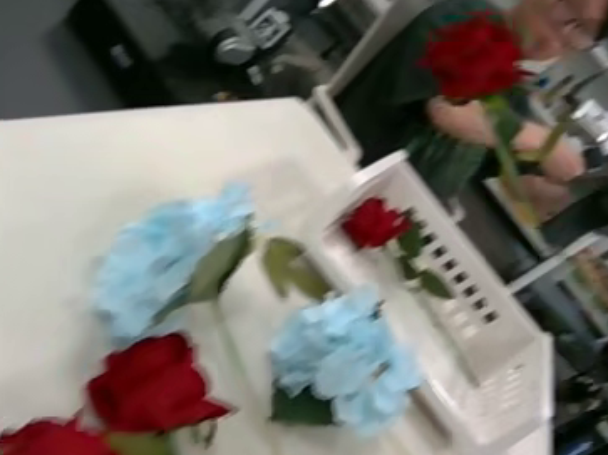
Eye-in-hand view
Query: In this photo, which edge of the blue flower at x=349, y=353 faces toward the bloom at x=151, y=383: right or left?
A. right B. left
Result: B
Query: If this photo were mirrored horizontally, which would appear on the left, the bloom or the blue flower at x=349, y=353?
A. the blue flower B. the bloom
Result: A
